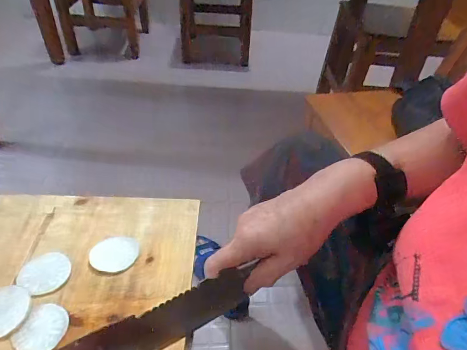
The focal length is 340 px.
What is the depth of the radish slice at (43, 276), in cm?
41.0
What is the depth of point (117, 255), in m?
0.432
